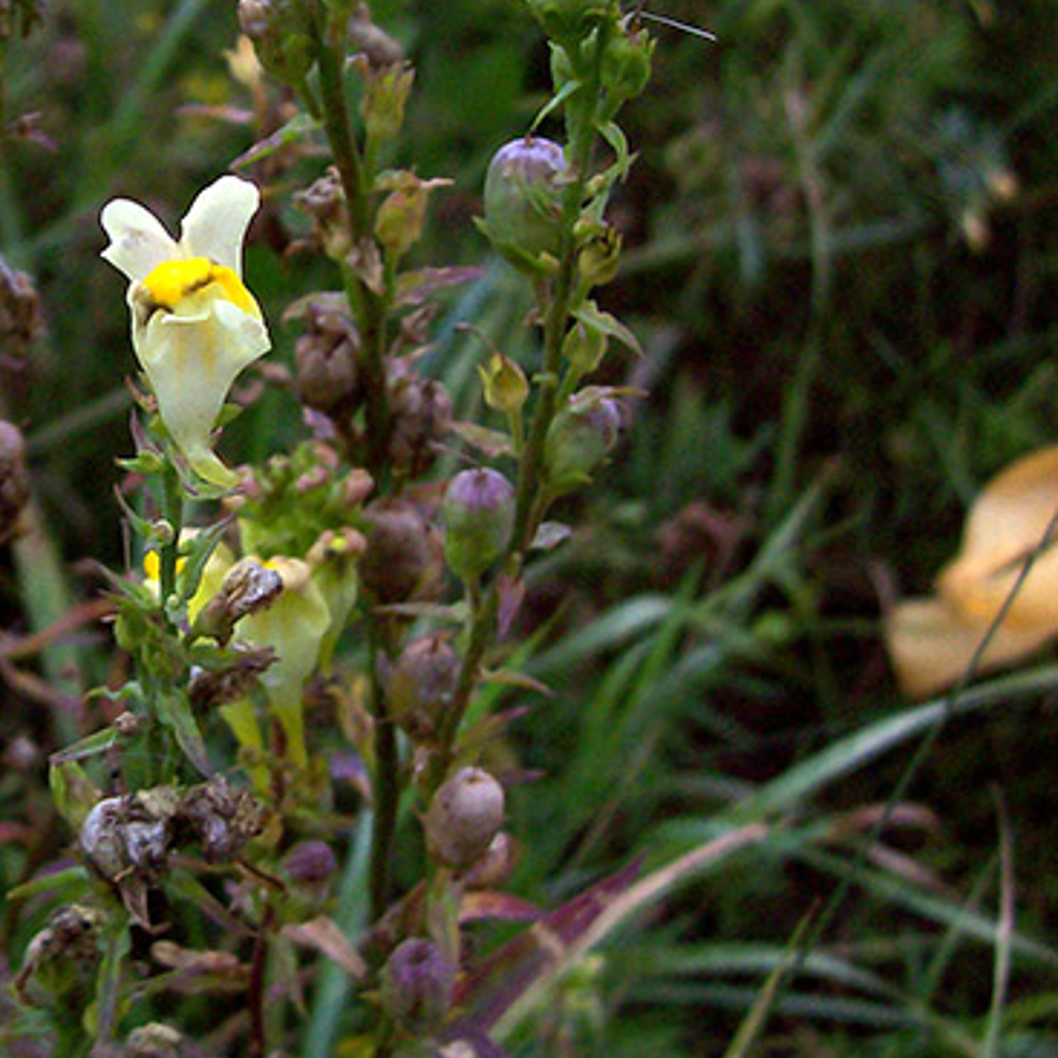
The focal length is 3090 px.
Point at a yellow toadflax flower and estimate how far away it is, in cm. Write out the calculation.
Location: (191, 309)
Edge pixels: (197, 197), (209, 482)
Size in the image = sqrt((209 - 197)**2 + (482 - 197)**2) = 285 px
Real size ~ 1.9 cm
Depth = focal length * real size / size in the image = 3090 * 1.9 / 285 = 20.6 cm
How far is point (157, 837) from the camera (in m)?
0.20
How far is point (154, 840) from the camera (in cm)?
19.5
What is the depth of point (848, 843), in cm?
36.2
